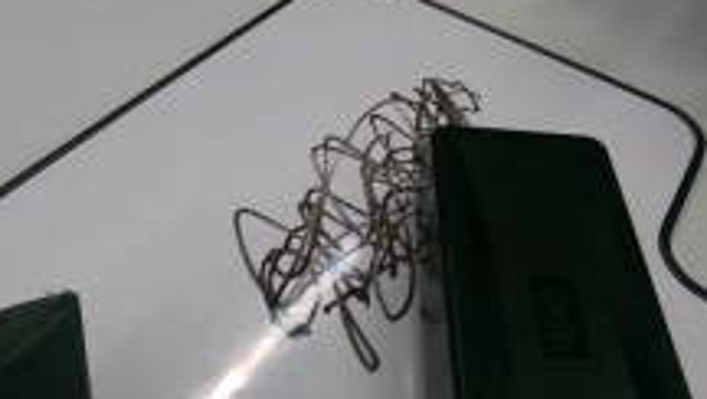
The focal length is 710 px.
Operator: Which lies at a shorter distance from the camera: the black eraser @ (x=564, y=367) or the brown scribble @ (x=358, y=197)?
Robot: black eraser
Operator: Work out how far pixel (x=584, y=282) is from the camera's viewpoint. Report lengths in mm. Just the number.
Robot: 157
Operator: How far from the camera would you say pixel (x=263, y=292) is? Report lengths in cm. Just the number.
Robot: 18.4
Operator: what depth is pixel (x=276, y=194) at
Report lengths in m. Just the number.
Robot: 0.210
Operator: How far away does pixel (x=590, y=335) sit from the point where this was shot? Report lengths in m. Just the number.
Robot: 0.147
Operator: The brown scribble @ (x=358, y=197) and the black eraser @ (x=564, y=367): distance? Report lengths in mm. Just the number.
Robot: 89
